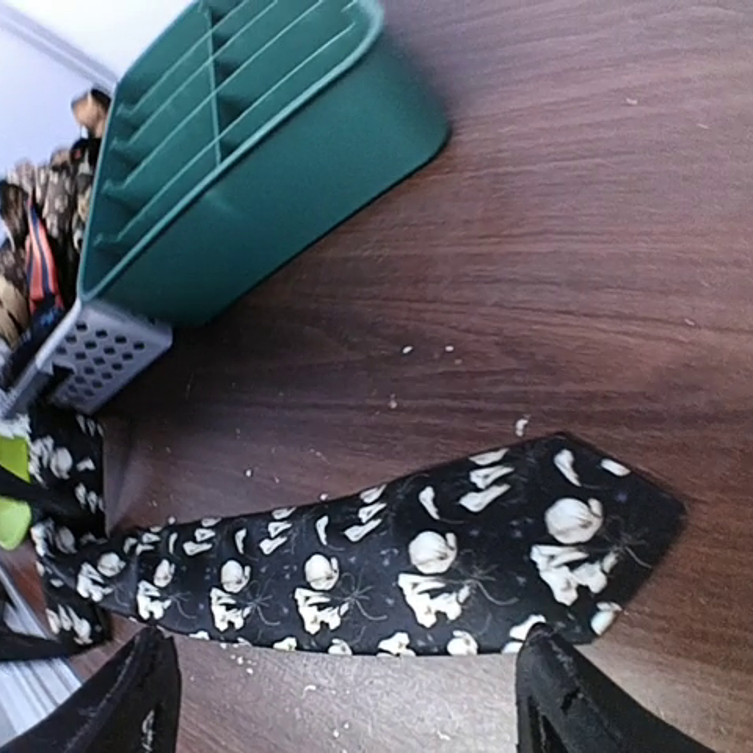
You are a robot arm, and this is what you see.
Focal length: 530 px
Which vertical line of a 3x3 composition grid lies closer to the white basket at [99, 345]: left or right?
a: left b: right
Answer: a: left
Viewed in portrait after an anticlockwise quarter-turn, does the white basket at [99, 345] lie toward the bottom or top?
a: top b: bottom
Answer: b: bottom
